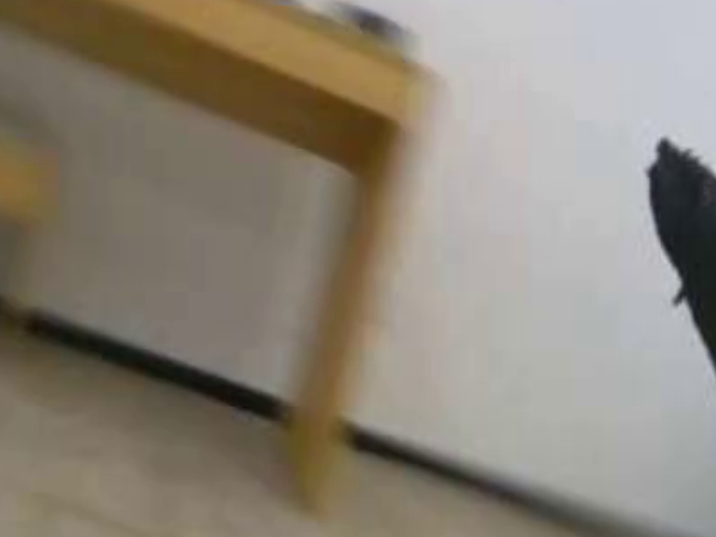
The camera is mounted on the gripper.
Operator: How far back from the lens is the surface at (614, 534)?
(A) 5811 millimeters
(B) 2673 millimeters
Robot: B
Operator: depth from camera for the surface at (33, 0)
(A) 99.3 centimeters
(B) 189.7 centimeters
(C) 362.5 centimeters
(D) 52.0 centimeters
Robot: B
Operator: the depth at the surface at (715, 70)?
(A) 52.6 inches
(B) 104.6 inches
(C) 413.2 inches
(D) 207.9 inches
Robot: B
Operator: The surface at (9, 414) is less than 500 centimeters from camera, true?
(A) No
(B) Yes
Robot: B
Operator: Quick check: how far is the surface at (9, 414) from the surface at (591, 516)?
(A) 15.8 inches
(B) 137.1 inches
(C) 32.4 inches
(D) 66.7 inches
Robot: D
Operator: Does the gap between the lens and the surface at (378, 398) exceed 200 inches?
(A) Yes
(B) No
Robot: B
